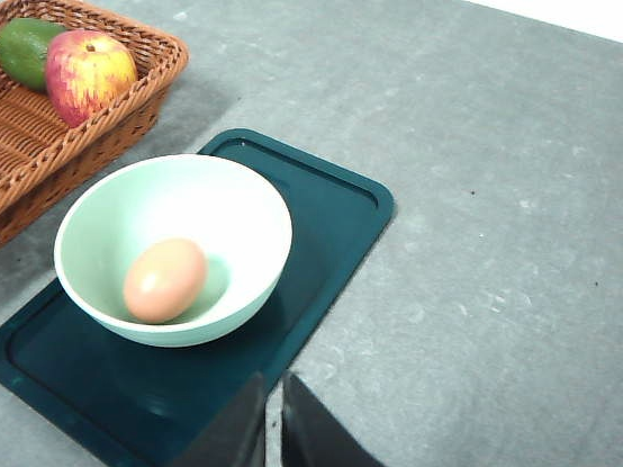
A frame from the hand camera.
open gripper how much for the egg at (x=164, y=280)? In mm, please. 58 millimeters.
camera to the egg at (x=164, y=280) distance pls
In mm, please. 298 millimeters.
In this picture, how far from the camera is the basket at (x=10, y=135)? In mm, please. 428 millimeters.
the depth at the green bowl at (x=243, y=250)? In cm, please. 33.3 centimeters.
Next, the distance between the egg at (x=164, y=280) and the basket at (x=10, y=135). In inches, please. 9.3 inches.
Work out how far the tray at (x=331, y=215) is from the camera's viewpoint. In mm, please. 380 millimeters.
